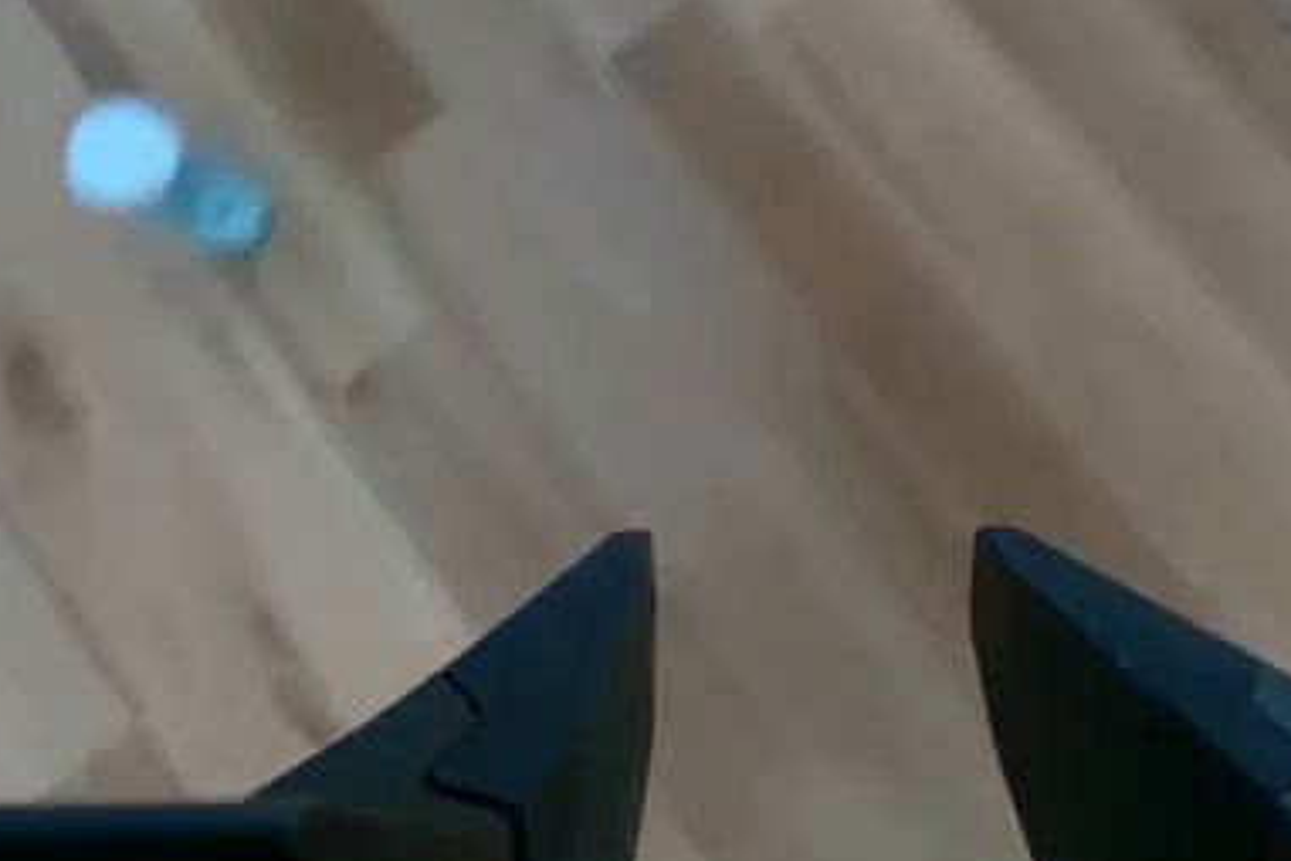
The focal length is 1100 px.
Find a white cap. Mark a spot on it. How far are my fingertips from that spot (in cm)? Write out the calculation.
Where the fingertips would meet: at (833, 571), depth: about 10.9 cm
White cap: at (130, 140), depth: about 27.5 cm
Forward = object depth - fingertip depth = 27.5 - 10.9 = 16.6 cm
Right of the fingertips: about -16.1 cm
Down from the fingertips: about -8.0 cm
Straight-line distance = sqrt(forward^2 + right^2 + down^2) = sqrt(16.6^2 + (-16.1)^2 + (-8.0)^2) = 24.5 cm
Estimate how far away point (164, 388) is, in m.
0.331
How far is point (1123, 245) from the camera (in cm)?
32.2
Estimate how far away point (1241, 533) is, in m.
0.309
